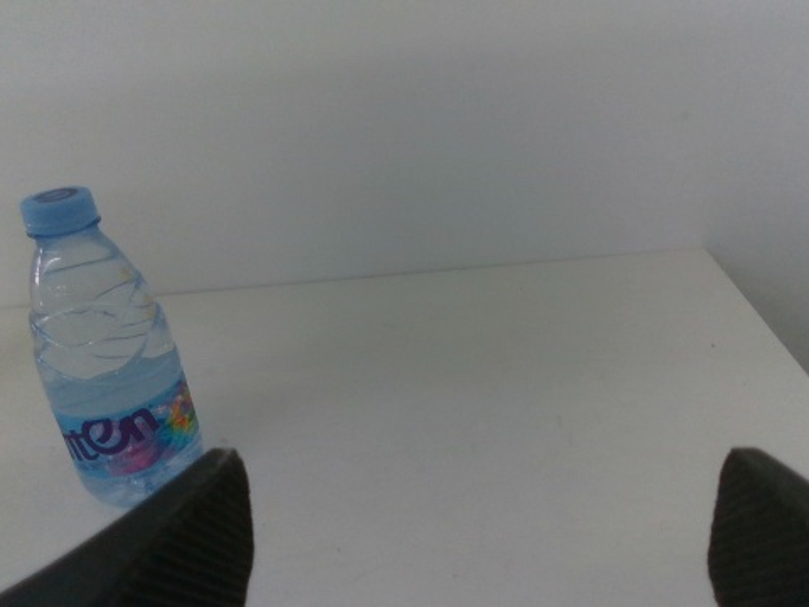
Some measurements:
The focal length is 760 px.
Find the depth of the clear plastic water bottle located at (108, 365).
Roughly 36.9 cm
